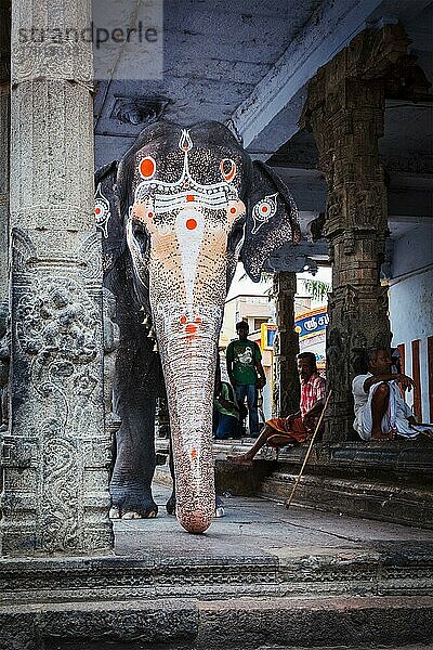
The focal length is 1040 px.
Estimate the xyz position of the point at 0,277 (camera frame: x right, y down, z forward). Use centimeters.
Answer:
(-104, -23, 502)

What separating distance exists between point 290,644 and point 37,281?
168 centimetres

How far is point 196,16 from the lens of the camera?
396 inches

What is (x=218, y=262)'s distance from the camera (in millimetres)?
5375

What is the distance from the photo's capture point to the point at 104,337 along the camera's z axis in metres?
4.18

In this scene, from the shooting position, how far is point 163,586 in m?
3.89

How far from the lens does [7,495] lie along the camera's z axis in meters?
3.99

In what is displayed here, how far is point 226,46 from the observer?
35.1 feet

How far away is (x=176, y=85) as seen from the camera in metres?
11.7

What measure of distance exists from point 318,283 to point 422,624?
1065 inches

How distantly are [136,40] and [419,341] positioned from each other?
412 inches

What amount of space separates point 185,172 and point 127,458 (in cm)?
190

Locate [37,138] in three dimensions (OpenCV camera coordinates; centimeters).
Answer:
(-72, -75, 420)

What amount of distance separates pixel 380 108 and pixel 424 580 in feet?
20.4

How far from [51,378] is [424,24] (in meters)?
7.09

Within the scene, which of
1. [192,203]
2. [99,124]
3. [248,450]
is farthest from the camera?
[99,124]

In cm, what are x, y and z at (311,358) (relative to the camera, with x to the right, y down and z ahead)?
(112, 39, 1237)

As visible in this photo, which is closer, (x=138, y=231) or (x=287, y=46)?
(x=138, y=231)

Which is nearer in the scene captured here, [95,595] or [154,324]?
[95,595]

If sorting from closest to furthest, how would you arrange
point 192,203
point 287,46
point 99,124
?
point 192,203
point 287,46
point 99,124

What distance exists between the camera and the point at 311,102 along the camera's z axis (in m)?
10.2

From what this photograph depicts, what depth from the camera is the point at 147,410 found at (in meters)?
6.55

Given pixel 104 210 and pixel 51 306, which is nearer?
pixel 51 306
